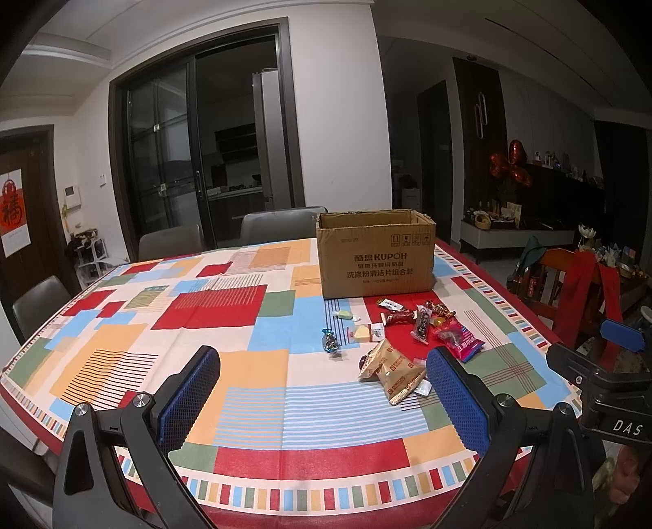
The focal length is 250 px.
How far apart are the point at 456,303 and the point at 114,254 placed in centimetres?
245.7

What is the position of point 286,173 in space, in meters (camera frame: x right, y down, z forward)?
(-0.249, -0.705, 1.608)

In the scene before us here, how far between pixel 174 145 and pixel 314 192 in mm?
1159

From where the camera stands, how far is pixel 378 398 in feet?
0.932

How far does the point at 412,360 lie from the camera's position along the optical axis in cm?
33.7

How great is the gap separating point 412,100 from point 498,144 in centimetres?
168.0

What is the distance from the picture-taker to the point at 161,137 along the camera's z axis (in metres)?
1.414

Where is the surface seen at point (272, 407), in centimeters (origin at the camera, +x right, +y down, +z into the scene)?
(-6.4, 16.7, 28.3)

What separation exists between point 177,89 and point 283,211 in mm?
1515

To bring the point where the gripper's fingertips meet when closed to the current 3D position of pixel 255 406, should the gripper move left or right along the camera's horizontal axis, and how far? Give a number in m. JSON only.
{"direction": "left", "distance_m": 0.087}

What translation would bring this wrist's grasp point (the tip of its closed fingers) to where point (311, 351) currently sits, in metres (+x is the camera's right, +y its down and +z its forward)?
(-0.018, 0.083, 0.249)

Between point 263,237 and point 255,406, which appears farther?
point 263,237

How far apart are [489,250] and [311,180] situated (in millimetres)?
2046

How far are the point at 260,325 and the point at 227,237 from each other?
138.79 inches

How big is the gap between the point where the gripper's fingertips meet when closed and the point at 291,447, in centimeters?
18.6

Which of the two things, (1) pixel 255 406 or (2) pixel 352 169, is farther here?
(2) pixel 352 169

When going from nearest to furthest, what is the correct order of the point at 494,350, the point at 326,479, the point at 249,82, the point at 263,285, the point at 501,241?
1. the point at 326,479
2. the point at 494,350
3. the point at 263,285
4. the point at 501,241
5. the point at 249,82

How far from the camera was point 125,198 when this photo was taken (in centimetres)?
153.0

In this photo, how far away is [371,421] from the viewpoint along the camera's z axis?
254 mm

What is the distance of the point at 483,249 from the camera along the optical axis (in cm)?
225.9

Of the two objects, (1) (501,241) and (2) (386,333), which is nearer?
(2) (386,333)

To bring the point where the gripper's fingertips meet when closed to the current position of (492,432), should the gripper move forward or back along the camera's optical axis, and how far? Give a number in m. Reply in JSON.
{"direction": "back", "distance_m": 0.079}

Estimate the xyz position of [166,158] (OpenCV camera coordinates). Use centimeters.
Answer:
(-120.7, -91.3, 149.3)

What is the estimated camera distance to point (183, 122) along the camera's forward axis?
1.389 m

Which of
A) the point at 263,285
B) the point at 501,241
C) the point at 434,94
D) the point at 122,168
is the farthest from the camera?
the point at 434,94

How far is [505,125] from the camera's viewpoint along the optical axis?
191.0 centimetres

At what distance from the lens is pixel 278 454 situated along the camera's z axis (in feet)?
0.724
